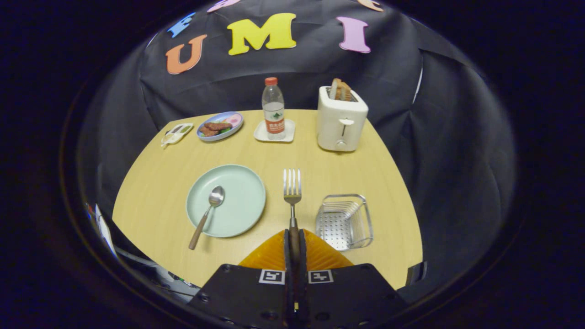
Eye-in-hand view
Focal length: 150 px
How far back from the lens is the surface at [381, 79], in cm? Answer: Close to 54cm.
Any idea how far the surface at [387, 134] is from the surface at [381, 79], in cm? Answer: ~40cm
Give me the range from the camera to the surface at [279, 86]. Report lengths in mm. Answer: 643mm from the camera.
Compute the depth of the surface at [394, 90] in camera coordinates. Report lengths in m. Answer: 0.56m or so.
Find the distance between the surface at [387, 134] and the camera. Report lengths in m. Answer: About 0.79m.
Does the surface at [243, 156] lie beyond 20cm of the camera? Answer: yes
